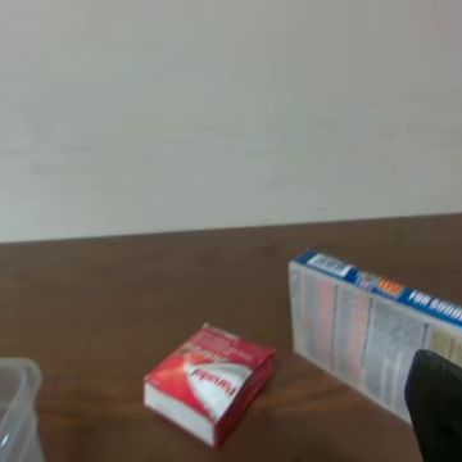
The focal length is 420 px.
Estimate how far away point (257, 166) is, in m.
0.602
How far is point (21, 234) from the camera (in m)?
0.637
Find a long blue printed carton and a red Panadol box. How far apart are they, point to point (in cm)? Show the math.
Long blue printed carton: pixel (367, 320), depth ≈ 29.7 cm
Red Panadol box: pixel (205, 383), depth ≈ 30.7 cm
Gap across the image ≈ 12.5 cm
Depth gap = 30.7 - 29.7 = 1.0 cm
Distance = √(gap across the image² + depth gap²) = √(12.5² + 1.0²) = 12.5 cm
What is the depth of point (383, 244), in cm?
56.1
